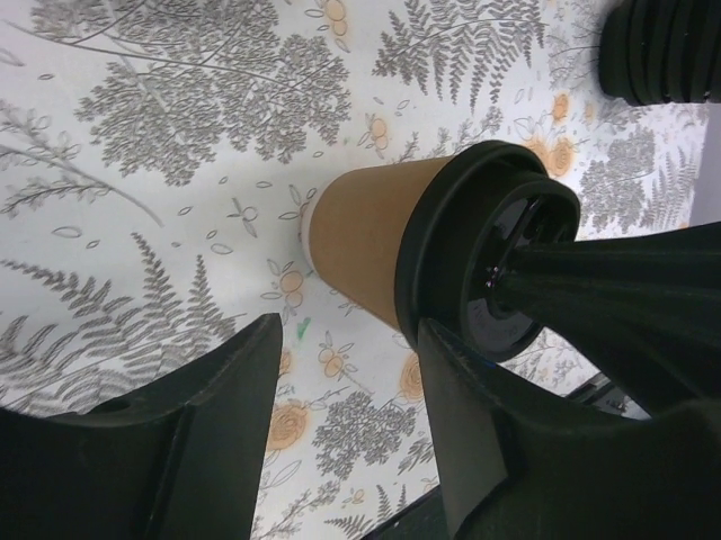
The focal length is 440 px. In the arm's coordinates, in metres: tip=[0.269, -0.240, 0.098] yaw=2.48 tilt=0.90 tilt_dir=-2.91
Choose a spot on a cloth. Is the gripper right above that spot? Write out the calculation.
Cloth: pixel (174, 132)
Spot straight below the gripper: (245, 283)
Gap right in the picture ≈ -0.029 m
Gap up in the picture ≈ 0.068 m
Picture right, in the arm's axes = (cos(yaw), sin(yaw)) = (cos(2.48), sin(2.48)) = (-0.789, 0.614)
Picture up, in the arm's axes = (-sin(yaw), cos(yaw)) = (-0.614, -0.789)
Move = gap right × picture right + gap up × picture up = -0.029 × (-0.789, 0.614) + 0.068 × (-0.614, -0.789) = (-0.019, -0.071) m
Goal = tip + move = (0.269, -0.240) + (-0.019, -0.071) = (0.250, -0.311) m
Distance to move = √((-0.019)² + (-0.071)²) = 0.073 m
Lined up (within 0.02 m)? 0.073 ≥ 0.02, so no
